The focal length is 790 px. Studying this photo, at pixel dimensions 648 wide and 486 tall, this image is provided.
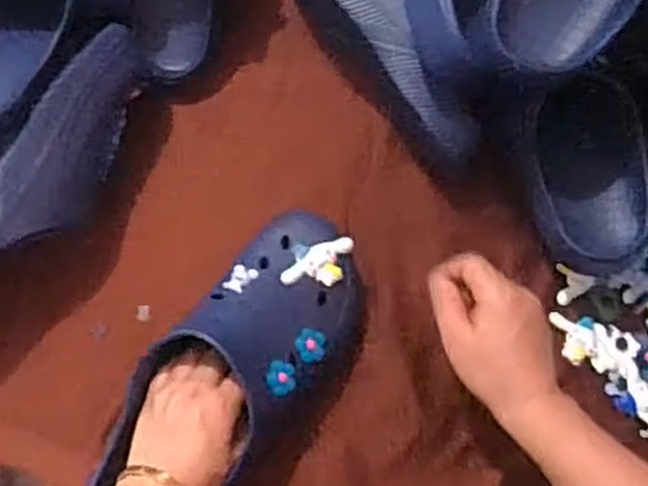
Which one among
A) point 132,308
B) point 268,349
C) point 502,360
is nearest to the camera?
point 502,360

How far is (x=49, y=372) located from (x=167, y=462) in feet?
0.54

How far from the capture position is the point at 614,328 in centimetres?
66.4

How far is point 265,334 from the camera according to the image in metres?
0.60

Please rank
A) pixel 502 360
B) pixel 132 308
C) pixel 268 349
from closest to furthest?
1. pixel 502 360
2. pixel 268 349
3. pixel 132 308

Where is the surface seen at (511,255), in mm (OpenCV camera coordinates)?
(162, 11, 687)

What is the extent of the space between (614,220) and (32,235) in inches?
18.13

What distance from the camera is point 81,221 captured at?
648mm

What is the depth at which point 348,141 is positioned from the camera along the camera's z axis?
29.18 inches

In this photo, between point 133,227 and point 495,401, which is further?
point 133,227

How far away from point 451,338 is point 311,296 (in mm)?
117

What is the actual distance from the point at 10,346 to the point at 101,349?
0.237ft

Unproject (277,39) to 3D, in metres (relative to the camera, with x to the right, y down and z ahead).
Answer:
(-0.047, -0.203, 0.779)

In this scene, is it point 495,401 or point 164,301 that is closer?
point 495,401

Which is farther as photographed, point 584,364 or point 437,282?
point 584,364

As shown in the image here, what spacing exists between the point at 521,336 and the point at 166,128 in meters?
0.39

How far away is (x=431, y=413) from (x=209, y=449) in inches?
7.37

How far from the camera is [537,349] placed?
0.53 meters

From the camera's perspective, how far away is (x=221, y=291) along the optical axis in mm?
594

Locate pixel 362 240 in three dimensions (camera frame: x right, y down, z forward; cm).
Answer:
(3.4, -0.2, 69.3)

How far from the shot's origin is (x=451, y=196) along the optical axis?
0.70m

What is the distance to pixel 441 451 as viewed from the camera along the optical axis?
0.62 m

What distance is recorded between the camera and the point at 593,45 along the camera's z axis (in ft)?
1.84
